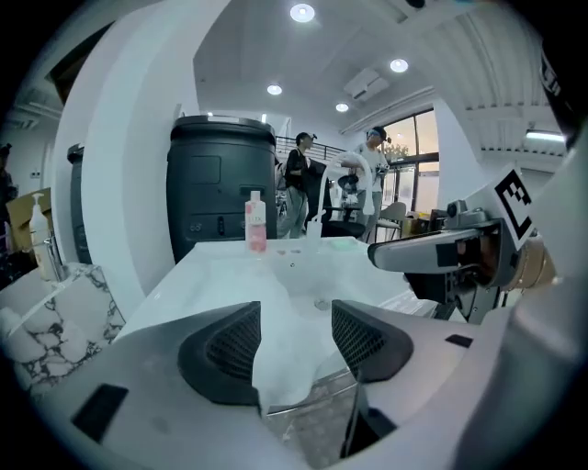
Of the two, the spot at pixel <337, 225> and the spot at pixel <190, 296>, the farther is the spot at pixel <337, 225>.
The straight-line distance between the spot at pixel <337, 225> and the spot at pixel <262, 122> is 106.1 cm.
Between the spot at pixel <174, 215> and the spot at pixel <257, 272>, the more distant from the lens is the spot at pixel <174, 215>.
The spot at pixel <343, 142> lies at roughly 567.3 cm from the camera.
